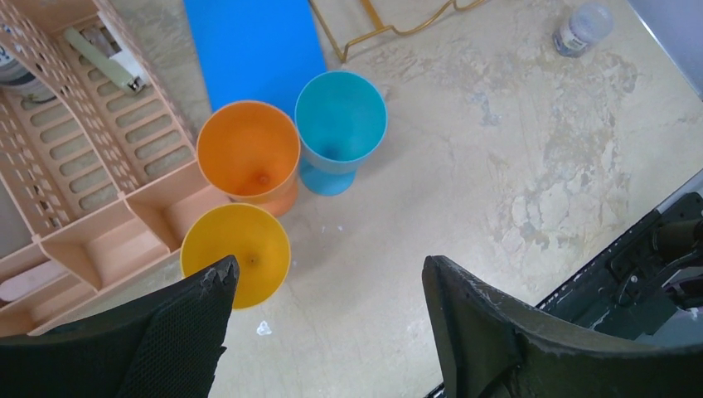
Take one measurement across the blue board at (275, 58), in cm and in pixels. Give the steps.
Actual size ≈ 16.0 cm
Edge pixels: (199, 58), (322, 58)
Apparent size = 322 - 199 = 123 px
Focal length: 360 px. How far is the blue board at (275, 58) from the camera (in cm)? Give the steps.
Depth = focal length × actual size / apparent size = 360 × 16.0 / 123 = 46.8 cm
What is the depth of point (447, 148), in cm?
50.0
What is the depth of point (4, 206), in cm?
34.6
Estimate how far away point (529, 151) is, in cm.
51.9
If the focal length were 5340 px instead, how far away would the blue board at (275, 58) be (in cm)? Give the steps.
Depth = focal length × actual size / apparent size = 5340 × 16.0 / 123 = 694.6 cm
